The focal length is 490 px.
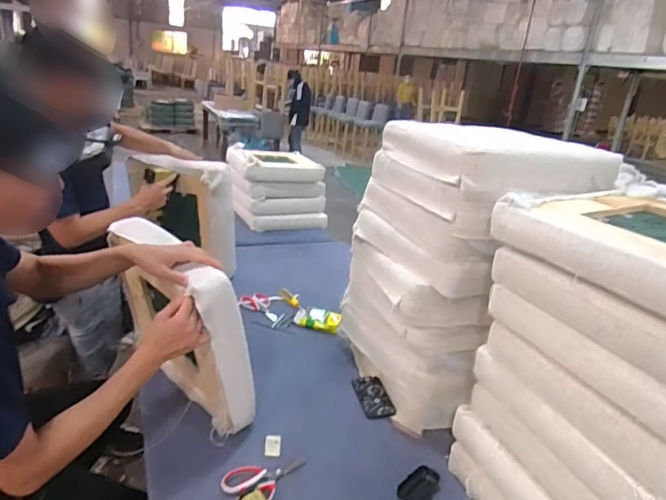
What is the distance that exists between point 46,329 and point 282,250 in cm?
97.1

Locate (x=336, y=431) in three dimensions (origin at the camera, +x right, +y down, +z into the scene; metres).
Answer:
(0.008, 0.468, 1.264)

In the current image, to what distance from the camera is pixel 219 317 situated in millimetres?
1045

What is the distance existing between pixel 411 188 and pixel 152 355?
2.360ft

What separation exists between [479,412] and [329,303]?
3.682 ft

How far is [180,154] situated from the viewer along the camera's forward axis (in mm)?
2083

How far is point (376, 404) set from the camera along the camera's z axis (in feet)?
4.485

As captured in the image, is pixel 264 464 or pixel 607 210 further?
pixel 264 464

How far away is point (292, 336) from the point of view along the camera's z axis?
1.667 metres

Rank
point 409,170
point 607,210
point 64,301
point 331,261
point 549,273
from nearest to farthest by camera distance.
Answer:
point 549,273, point 607,210, point 409,170, point 64,301, point 331,261

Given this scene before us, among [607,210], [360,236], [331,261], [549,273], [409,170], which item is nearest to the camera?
[549,273]

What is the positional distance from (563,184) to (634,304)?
19.18 inches

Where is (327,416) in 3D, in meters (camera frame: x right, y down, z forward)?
(-0.015, 0.447, 1.319)

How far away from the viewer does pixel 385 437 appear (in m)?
1.257

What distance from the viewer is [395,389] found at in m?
1.355

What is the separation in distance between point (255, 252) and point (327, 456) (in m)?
1.146

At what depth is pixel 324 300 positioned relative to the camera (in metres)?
2.150

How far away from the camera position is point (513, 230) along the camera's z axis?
3.085ft

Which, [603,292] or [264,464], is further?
[264,464]

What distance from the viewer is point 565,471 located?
875 mm

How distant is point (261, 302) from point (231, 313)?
831mm

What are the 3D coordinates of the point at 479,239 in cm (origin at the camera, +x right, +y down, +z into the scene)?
(32.3, -2.3, 107.8)

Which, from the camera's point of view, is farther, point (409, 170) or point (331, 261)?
point (331, 261)
